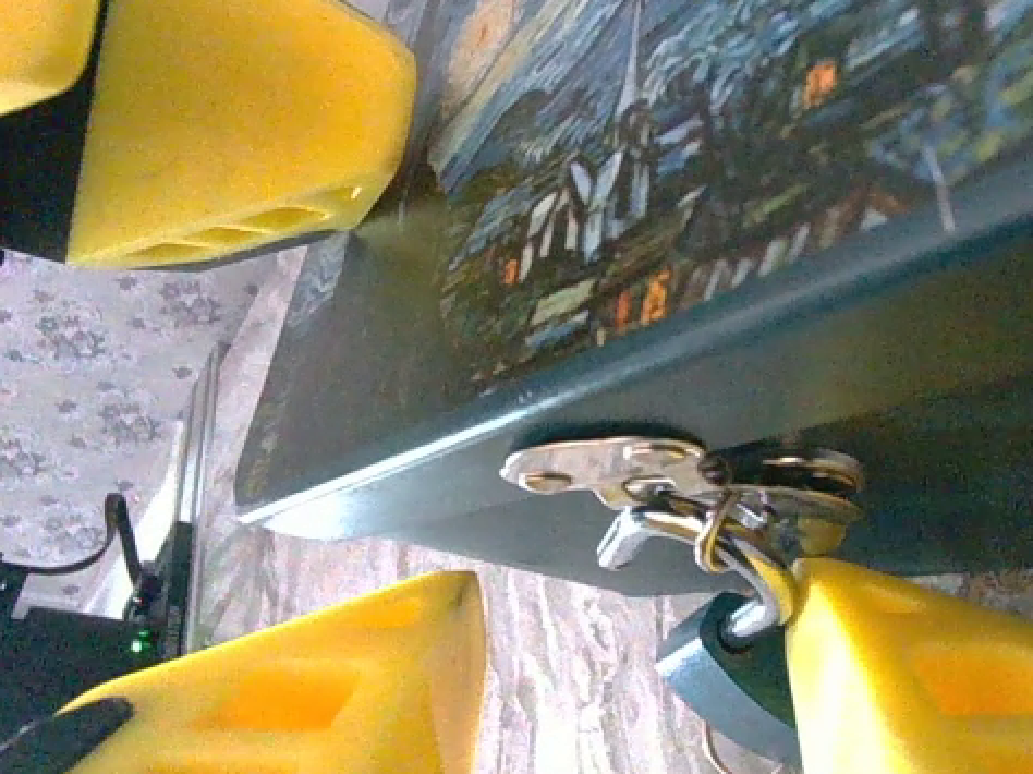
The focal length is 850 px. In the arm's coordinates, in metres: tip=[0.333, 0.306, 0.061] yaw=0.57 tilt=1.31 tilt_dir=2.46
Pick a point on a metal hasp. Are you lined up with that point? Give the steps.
Metal hasp: pixel (678, 487)
Spot straight below the gripper: (744, 638)
Error right in the image ≈ 0.020 m, ignoring height (the point only appears left of the landing spot because of the viewpoint)
Error up in the image ≈ 0.002 m
Image right, in the arm's axes = (cos(yaw), sin(yaw)) = (cos(0.57), sin(0.57)) = (0.842, 0.540)
Image up, in the arm's axes = (-sin(yaw), cos(yaw)) = (-0.540, 0.842)
Move = error right × image right + error up × image up = 0.020 × (0.842, 0.540) + 0.002 × (-0.540, 0.842) = (0.016, 0.012) m
New position = tip + move = (0.333, 0.306) + (0.016, 0.012) = (0.349, 0.318) m
Distance to move = √(0.016² + 0.012²) = 0.02000 m
Lined up (within 0.02 m)? 0.02000 ≥ 0.02, so no
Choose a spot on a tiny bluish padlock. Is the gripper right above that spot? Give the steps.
Tiny bluish padlock: pixel (715, 672)
Spot straight below the gripper: (744, 638)
Error right in the image ≈ -0.006 m
Error up in the image ≈ -0.002 m
Image right, in the arm's axes = (cos(yaw), sin(yaw)) = (cos(0.57), sin(0.57)) = (0.842, 0.540)
Image up, in the arm's axes = (-sin(yaw), cos(yaw)) = (-0.540, 0.842)
Move = error right × image right + error up × image up = -0.006 × (0.842, 0.540) + (-0.002) × (-0.540, 0.842) = (-0.004, -0.005) m
New position = tip + move = (0.333, 0.306) + (-0.004, -0.005) = (0.329, 0.301) m
Distance to move = √((-0.004)² + (-0.005)²) = 0.006 m
Lined up (within 0.02 m)? 0.006 < 0.02, so yes
